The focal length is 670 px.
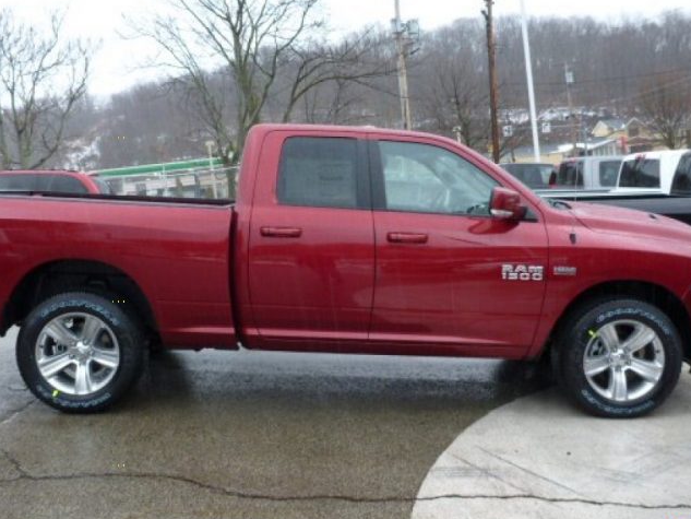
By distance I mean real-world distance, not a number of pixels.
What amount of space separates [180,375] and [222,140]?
23.0 m

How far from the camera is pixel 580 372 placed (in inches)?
173

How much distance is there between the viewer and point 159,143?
31826mm

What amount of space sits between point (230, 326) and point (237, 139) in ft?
75.8

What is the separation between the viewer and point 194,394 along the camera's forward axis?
4.93 metres

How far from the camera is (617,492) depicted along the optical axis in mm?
3485

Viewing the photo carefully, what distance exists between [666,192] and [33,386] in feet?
23.6

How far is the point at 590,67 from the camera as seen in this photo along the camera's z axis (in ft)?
143

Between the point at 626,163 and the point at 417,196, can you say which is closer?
the point at 417,196

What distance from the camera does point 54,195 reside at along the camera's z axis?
181 inches

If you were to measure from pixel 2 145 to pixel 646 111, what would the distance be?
38395 mm

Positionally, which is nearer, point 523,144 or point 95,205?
point 95,205

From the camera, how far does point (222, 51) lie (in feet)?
83.8

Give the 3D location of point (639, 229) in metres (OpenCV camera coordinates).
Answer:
(1.94, -0.20, 4.45)

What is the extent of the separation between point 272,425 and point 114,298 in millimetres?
1388

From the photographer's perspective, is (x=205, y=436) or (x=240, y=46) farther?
(x=240, y=46)

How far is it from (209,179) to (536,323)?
23.6 metres

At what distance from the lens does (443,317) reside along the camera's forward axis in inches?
172

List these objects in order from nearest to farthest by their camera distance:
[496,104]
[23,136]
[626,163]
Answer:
1. [626,163]
2. [23,136]
3. [496,104]

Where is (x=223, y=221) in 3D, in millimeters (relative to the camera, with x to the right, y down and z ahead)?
(-793, -248, 4303)

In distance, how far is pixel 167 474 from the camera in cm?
363

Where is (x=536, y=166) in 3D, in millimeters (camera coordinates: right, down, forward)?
(6248, -3041, 21914)

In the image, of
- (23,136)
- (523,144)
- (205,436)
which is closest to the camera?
(205,436)
